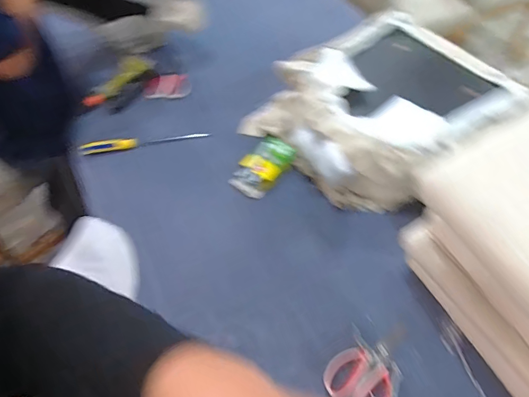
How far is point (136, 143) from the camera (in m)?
1.020
